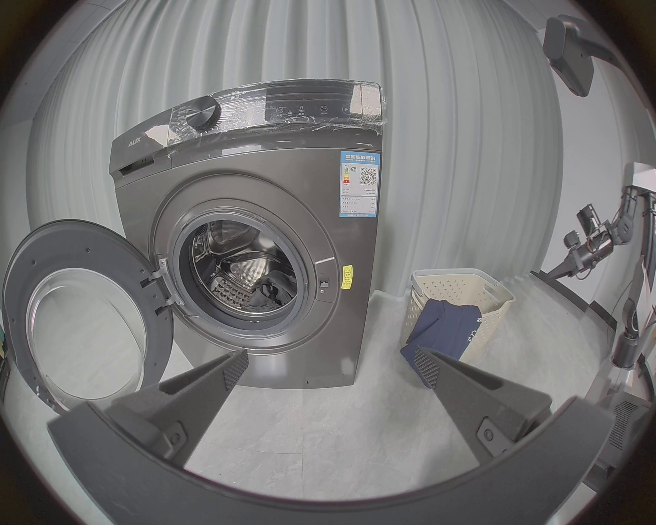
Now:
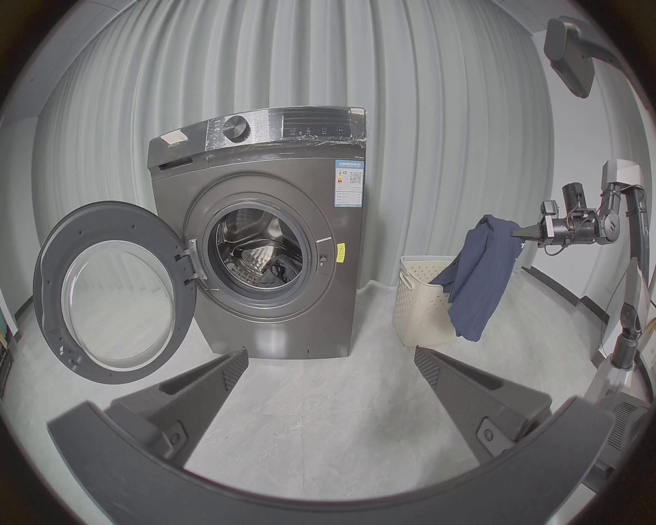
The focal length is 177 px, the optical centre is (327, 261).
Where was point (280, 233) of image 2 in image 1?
[272, 243]
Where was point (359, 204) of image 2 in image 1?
[372, 213]
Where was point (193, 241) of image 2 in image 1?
[163, 261]
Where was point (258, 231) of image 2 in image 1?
[247, 241]
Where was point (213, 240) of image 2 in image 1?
[188, 257]
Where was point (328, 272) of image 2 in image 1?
[330, 300]
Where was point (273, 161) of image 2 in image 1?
[254, 155]
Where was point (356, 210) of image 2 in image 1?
[368, 220]
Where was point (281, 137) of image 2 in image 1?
[263, 121]
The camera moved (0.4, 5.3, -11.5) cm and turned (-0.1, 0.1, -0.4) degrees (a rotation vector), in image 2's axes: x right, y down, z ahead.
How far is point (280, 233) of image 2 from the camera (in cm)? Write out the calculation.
Same point in image 1: (272, 243)
Lens distortion: small
Corrected for the turn = (272, 243) rotated by (0.1, -0.1, 0.4) degrees = (272, 242)
Disparity in y = 242 - 233 = 9 px, too small to triangulate
Estimated depth ≈ 73.1 cm
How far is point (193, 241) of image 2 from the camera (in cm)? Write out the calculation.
Same point in image 1: (163, 261)
Lens distortion: too large to triangulate
Estimated depth ≈ 43.8 cm
